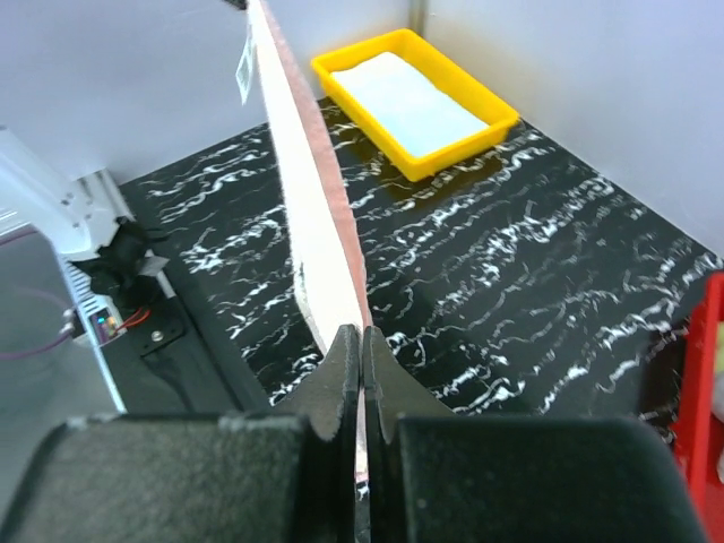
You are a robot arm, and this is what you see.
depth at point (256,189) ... 31.1 inches
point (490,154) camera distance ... 33.1 inches
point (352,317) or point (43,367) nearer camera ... point (352,317)
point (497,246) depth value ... 28.4 inches
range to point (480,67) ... 36.4 inches
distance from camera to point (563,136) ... 33.1 inches
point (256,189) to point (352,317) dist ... 27.2 inches
